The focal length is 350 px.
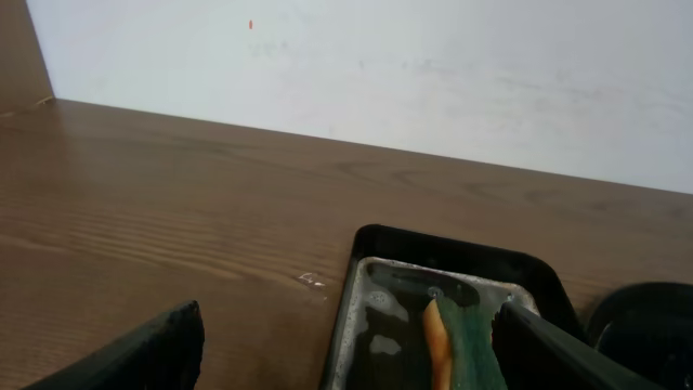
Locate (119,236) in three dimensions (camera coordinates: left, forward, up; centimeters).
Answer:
(22.3, 33.8, -4.0)

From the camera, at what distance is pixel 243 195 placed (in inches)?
16.81

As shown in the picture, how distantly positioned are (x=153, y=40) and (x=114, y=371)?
24.12 inches

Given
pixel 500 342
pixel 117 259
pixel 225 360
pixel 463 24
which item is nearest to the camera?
pixel 500 342

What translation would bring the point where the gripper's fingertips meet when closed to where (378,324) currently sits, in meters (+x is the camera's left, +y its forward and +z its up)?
(-0.024, 0.192, -0.072)

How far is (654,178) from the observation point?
1.977 ft

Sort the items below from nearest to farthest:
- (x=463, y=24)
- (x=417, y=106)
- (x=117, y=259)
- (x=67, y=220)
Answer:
(x=117, y=259) < (x=67, y=220) < (x=463, y=24) < (x=417, y=106)

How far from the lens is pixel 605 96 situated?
53.8 cm

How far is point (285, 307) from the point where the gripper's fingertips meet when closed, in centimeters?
21.6

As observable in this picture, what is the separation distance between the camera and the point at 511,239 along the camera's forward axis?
0.424m

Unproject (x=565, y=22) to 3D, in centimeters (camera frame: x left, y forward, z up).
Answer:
(-30.3, 48.9, 24.3)

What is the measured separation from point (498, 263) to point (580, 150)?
37.5 centimetres

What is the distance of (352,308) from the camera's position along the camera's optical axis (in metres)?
0.297

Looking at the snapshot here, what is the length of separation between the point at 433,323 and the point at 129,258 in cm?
27.2

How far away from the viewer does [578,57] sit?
512 millimetres

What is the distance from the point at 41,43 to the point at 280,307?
613mm

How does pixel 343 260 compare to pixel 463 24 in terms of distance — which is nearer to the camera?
pixel 343 260

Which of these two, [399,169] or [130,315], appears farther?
[399,169]

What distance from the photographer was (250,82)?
0.566 meters

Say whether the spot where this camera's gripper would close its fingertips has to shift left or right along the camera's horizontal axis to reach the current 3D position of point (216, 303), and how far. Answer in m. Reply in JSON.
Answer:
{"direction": "left", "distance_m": 0.109}

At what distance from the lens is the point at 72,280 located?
0.287 metres

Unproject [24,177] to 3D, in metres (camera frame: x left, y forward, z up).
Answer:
(0.374, 0.399, 0.021)

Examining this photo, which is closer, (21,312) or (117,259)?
(21,312)

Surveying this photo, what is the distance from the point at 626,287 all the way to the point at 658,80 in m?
0.368

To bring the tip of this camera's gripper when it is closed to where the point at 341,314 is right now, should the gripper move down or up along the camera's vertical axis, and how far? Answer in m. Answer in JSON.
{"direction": "down", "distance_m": 0.060}

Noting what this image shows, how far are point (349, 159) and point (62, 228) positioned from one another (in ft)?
1.187

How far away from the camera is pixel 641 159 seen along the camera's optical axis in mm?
587
